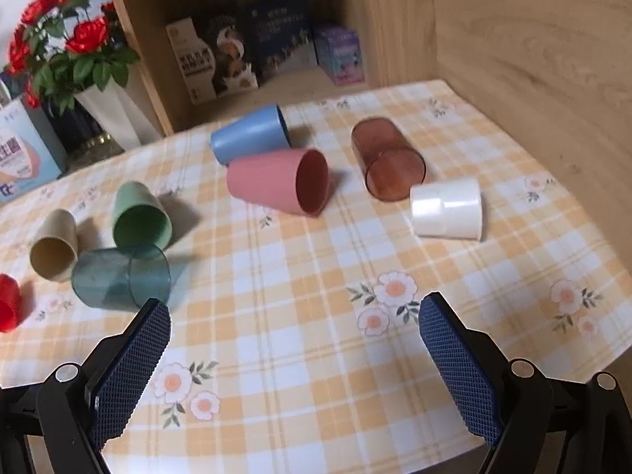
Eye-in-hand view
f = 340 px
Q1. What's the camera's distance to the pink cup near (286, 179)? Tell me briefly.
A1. The pink cup near (286, 179) sits 335 mm from the camera.

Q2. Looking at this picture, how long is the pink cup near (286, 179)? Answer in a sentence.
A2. The maximum extent of the pink cup near (286, 179) is roughly 119 mm.

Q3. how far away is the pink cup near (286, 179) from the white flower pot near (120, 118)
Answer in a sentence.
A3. Measured in 3D, the distance from the white flower pot near (120, 118) to the pink cup near (286, 179) is 445 mm.

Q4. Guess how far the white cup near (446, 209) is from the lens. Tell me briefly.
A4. The white cup near (446, 209) sits 280 mm from the camera.

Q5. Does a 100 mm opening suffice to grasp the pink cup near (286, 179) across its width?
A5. Yes

